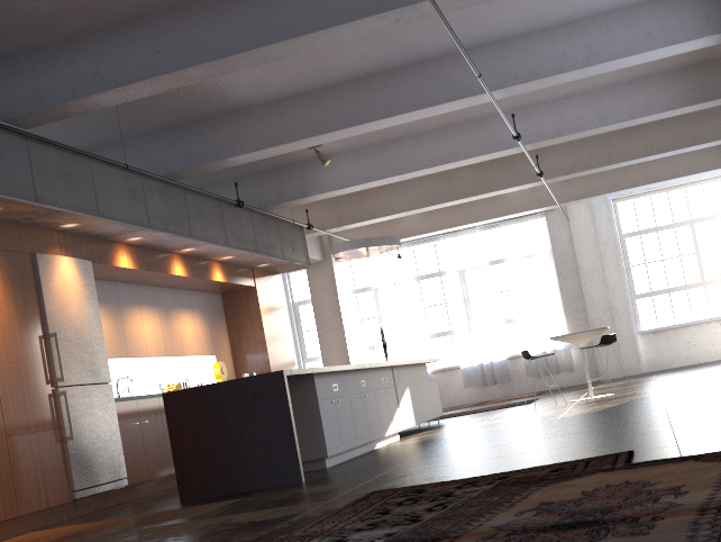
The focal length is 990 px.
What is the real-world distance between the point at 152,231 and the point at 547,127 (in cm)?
552

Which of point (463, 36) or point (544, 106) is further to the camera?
point (544, 106)

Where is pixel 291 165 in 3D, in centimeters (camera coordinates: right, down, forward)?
(-97, -146, 1408)

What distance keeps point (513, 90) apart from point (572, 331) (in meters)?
11.5

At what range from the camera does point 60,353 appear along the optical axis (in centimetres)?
908

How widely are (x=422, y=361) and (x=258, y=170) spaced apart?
11.5ft

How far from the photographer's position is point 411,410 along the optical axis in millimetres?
12916

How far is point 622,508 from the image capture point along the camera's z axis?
3.78 metres

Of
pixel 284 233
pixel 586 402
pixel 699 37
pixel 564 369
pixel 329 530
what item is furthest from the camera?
pixel 564 369

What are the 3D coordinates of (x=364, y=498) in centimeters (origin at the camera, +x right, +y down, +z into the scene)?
(2, 138, 595)

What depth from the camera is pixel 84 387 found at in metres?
9.39

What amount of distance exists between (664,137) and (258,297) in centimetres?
673

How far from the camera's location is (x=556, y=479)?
16.7 feet

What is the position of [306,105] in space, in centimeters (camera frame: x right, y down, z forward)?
(-59, -179, 1095)

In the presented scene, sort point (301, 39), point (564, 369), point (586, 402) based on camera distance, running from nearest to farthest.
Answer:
point (301, 39), point (586, 402), point (564, 369)

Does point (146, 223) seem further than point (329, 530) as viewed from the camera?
Yes

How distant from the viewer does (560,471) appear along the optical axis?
216 inches

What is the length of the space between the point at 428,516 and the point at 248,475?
4.02m

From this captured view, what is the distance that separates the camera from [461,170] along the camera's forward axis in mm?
16353

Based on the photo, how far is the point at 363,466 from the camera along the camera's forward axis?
29.1 feet

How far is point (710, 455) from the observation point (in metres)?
4.91

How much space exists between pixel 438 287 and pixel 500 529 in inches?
724

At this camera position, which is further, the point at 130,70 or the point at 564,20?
the point at 564,20
